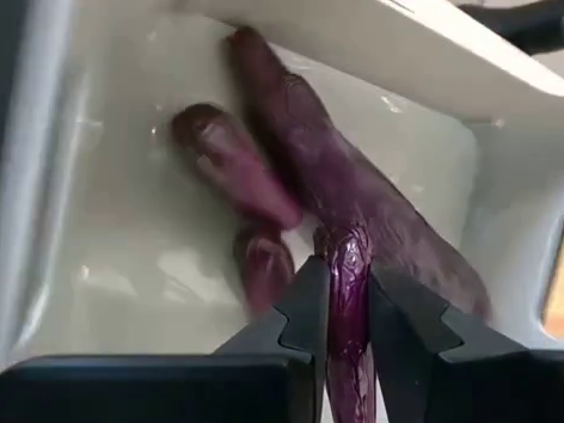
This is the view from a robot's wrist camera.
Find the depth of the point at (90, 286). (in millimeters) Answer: 141
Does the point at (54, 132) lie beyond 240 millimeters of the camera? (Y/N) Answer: N.
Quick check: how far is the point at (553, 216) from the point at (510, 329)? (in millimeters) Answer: 58
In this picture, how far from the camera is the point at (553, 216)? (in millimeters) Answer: 172
